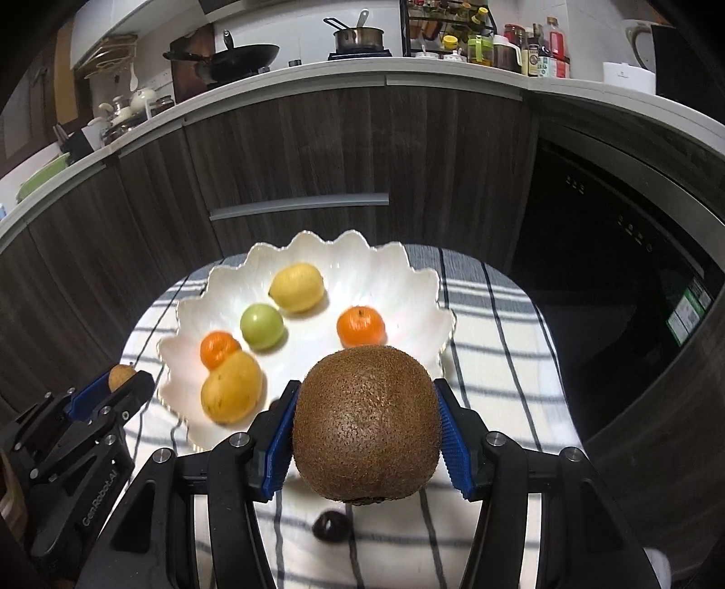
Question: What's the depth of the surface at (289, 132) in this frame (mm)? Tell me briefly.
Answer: Roughly 607 mm.

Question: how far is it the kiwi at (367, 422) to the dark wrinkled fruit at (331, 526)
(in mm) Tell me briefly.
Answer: Roughly 139 mm in a straight line.

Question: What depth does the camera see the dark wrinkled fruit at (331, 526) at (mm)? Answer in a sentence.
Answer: It's 153 mm away.

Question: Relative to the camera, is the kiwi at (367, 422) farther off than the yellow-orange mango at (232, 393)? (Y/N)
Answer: N

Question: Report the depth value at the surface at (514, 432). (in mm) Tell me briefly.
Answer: 212 mm from the camera.

